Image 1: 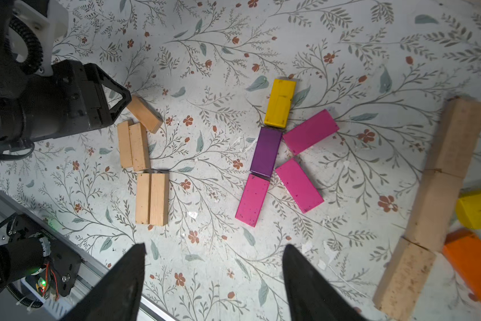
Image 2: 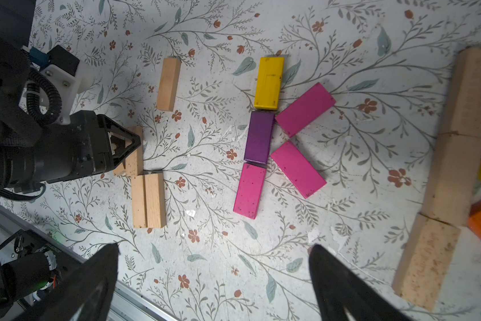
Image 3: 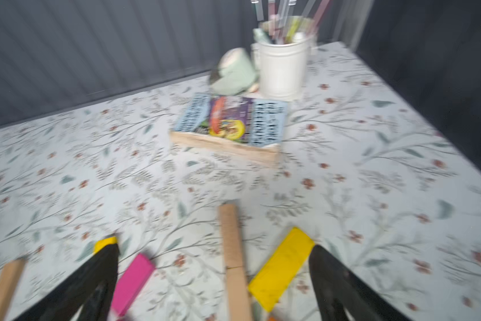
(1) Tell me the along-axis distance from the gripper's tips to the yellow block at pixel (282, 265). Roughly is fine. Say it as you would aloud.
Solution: eighty-one millimetres
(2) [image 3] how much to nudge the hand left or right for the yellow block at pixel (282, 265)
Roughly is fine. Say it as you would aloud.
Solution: right by seventy-seven millimetres
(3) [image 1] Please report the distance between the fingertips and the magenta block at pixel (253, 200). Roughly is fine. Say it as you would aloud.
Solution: one hundred seventy-one millimetres
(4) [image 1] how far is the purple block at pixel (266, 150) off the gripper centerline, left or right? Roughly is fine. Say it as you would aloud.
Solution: right by sixty-seven millimetres
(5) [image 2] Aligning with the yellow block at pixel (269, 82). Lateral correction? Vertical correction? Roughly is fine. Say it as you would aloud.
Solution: right by sixty-five millimetres / up by forty-seven millimetres
